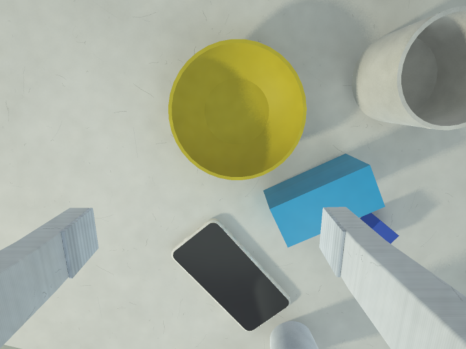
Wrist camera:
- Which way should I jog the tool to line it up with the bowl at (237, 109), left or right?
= right
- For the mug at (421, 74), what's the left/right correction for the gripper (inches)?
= right 7.5
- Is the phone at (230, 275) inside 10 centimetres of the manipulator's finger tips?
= no
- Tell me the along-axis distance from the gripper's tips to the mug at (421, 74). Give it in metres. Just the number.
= 0.168
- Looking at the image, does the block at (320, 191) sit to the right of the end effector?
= yes
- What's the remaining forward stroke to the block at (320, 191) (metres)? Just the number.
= 0.117
